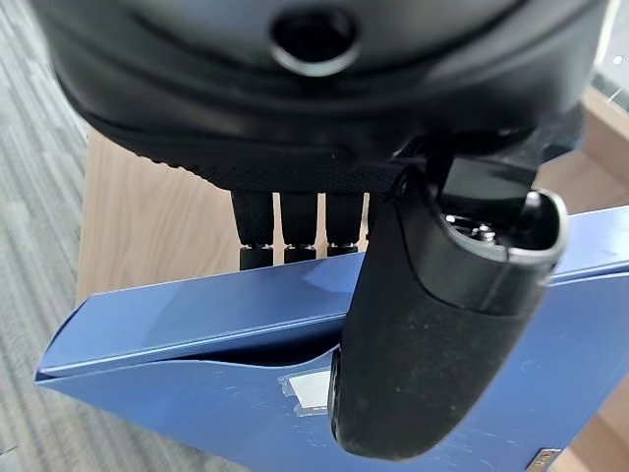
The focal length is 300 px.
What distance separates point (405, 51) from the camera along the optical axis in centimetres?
4.3

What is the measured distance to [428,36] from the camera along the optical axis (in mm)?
42

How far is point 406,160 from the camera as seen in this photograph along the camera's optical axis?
0.211 feet

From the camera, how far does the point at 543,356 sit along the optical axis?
0.145 metres

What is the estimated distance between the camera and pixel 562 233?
5.5 cm

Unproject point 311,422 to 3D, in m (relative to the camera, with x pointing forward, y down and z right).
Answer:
(0.157, 0.093, -0.009)

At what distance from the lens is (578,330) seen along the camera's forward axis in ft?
0.434

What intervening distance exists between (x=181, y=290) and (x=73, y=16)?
0.341ft

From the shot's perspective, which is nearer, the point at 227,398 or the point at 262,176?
the point at 262,176

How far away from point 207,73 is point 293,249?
10.5cm

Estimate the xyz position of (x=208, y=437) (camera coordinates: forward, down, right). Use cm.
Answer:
(15.4, 9.9, -6.2)

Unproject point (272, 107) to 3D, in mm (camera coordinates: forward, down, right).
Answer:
(50, -23, -9)

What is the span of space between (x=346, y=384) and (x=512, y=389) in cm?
13.1

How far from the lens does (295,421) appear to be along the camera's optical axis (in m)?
0.154

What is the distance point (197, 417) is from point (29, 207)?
35.90 inches

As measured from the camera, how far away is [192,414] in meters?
0.137

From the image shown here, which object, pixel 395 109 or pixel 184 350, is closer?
pixel 395 109

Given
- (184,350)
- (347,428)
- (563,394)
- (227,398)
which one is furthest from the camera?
(563,394)

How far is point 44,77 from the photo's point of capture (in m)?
1.042

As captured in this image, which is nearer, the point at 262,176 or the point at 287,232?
the point at 262,176

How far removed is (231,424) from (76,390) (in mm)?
68

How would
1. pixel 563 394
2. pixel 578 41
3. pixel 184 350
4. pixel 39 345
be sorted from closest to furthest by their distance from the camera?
pixel 578 41
pixel 184 350
pixel 563 394
pixel 39 345
